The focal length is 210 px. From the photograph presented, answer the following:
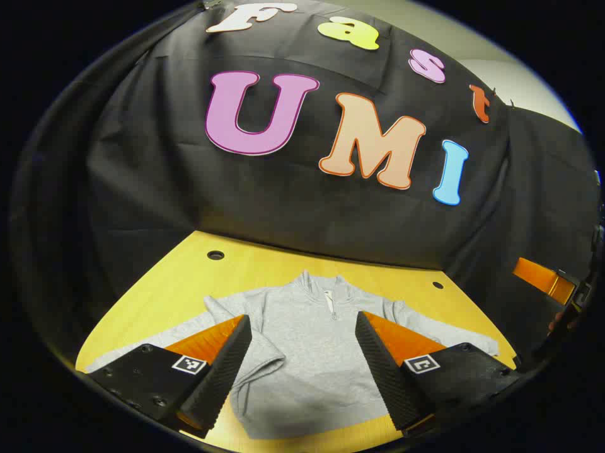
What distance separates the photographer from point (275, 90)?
18.74 inches

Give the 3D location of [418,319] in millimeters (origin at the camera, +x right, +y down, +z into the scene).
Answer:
(323, 292, 437)

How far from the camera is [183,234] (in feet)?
2.237

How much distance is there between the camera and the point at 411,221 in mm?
674

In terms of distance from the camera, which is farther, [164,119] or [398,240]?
[398,240]

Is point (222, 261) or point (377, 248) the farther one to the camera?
point (377, 248)

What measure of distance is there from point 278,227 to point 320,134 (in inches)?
14.81

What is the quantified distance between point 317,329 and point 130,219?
0.721m

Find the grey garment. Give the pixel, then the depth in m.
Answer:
[304,352], 0.310 m

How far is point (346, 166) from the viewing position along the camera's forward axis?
59.8cm

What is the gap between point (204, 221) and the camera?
688 mm

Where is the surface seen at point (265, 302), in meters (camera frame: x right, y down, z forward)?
(-0.088, 0.202, 0.435)

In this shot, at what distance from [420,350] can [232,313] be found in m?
0.399

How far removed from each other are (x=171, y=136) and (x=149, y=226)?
37.1 cm

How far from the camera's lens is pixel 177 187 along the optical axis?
0.602m

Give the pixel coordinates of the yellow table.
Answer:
[254, 258]

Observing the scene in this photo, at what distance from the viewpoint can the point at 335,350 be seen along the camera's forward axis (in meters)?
0.322

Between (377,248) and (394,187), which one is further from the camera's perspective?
(377,248)

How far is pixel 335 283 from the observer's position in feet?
1.799
